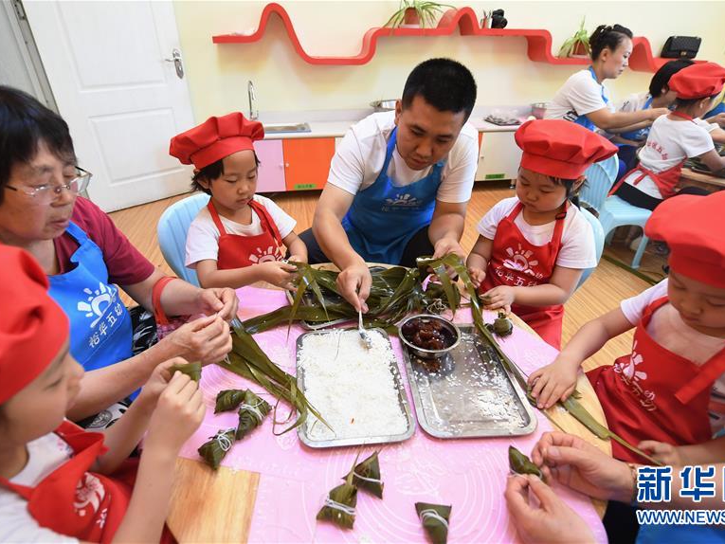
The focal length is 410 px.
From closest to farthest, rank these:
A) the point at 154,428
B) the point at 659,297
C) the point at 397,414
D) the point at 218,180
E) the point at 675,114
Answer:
1. the point at 154,428
2. the point at 397,414
3. the point at 659,297
4. the point at 218,180
5. the point at 675,114

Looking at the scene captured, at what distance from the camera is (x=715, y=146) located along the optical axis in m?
3.31

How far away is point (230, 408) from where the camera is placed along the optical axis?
1042mm

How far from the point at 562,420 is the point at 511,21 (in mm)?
4963

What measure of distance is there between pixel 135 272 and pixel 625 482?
1582mm

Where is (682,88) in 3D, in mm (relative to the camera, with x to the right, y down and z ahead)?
(2232, -1278, 2888)

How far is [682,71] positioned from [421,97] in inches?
101

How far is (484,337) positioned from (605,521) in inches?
24.7

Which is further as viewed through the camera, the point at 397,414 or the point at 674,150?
the point at 674,150

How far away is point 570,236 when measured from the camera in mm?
1683

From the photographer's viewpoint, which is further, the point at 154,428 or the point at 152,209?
the point at 152,209

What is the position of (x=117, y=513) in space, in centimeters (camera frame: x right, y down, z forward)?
(-51, 50, 84)

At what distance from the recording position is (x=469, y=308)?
1.52 m

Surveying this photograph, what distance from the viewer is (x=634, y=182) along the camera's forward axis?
335cm

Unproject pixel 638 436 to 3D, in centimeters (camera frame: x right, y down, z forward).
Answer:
(82, 49, 123)

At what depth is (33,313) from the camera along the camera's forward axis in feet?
2.02

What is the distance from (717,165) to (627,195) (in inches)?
23.1

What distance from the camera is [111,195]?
422 cm

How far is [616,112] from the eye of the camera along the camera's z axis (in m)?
3.66

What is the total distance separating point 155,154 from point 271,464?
4.31 meters

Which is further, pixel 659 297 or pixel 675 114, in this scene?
pixel 675 114

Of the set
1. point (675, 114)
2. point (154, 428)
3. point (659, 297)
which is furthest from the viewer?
point (675, 114)

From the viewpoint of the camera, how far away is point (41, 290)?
2.13ft
